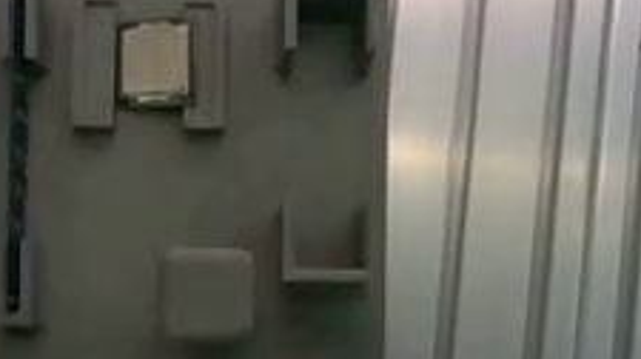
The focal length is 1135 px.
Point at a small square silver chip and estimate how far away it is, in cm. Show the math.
Location: (158, 63)
Edge pixels: (153, 21), (153, 107)
Apparent size = 107 − 21 = 86 px
Physical size ≈ 3.6 cm
Distance from the camera = focal length × physical size / apparent size = 1135 × 3.6 / 86 = 47.5 cm
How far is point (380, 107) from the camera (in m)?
0.493
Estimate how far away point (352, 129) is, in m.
0.491
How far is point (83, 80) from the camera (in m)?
0.478
